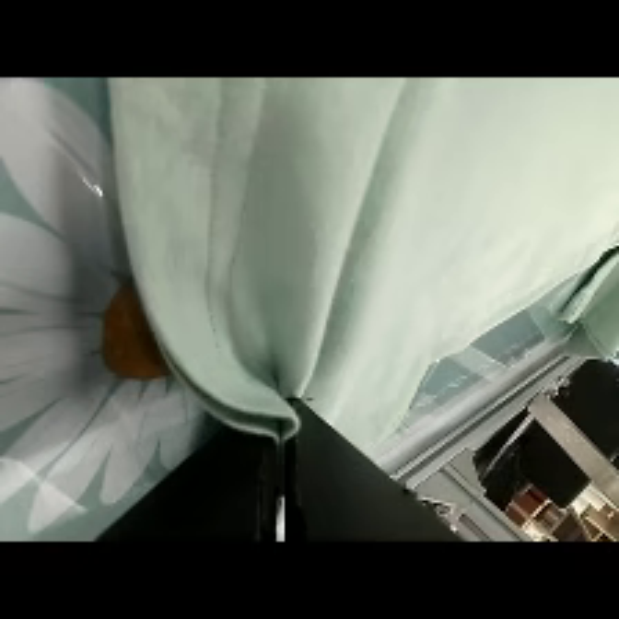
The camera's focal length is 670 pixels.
Q1. If you stretched a string from the surface at (103, 227) straight to the surface at (158, 197), how long would it be (centimetres)? Round it. Number only.
A1. 1

Q2. Depth of the surface at (131, 125) from the viewer (centimetres)? Round it. Number only.
A2. 10

Q3. At what distance from the camera does the surface at (103, 227) appear (centimetres)? Round it. Number only.
A3. 11

Q4. Between the surface at (114, 153) and the surface at (59, 308), what's the distance (centimetres)? Round it. Number only.
A4. 3

Q5. Is the separation between the surface at (134, 227) and the camera under 5 centimetres?
A5. No

Q6. what depth is the surface at (51, 197) at
Measure in centimetres. Round it. Number only.
A6. 10

